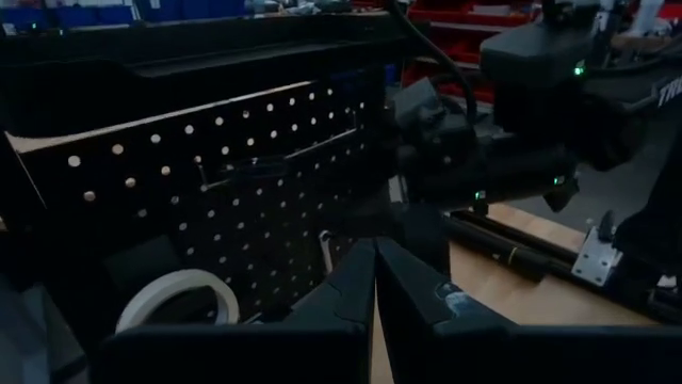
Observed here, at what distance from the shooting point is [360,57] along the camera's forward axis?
0.333m

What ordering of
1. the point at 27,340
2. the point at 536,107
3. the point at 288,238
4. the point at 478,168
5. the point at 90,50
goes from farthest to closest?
the point at 27,340 > the point at 288,238 > the point at 90,50 > the point at 478,168 > the point at 536,107

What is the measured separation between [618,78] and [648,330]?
0.312 m

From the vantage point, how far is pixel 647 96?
260 mm

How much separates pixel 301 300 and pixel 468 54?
338.8cm

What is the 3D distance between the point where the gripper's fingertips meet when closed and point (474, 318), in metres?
0.051

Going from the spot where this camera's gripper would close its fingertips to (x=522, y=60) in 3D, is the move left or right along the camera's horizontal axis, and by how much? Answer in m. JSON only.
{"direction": "right", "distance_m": 0.101}

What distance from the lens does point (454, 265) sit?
0.671 metres

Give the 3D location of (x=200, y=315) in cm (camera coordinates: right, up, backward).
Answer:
(-13.1, -11.1, -31.6)

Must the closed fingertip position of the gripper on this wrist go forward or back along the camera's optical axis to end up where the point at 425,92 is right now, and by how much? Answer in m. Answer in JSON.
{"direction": "forward", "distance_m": 0.143}

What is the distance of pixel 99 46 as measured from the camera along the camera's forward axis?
354 mm

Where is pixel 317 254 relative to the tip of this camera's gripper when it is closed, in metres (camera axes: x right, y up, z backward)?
(-0.051, -0.073, -0.429)

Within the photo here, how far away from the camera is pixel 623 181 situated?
2445 millimetres

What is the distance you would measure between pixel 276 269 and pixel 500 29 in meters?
3.334

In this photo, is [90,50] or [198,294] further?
[90,50]

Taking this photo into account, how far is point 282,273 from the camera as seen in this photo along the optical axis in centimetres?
49.6

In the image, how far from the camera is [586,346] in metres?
0.034

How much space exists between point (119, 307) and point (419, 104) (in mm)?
332

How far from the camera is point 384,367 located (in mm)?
489

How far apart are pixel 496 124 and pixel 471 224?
0.511m

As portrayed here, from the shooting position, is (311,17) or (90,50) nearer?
(90,50)

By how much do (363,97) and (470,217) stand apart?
0.410 meters

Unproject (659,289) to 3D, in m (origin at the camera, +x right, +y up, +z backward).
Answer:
(0.526, -0.157, -0.567)

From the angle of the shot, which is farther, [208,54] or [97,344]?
[208,54]

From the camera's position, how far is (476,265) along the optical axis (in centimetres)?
67.0

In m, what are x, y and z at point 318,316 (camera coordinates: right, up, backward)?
(-0.004, -0.021, -0.060)

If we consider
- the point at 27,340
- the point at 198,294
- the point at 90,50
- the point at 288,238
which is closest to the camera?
the point at 198,294
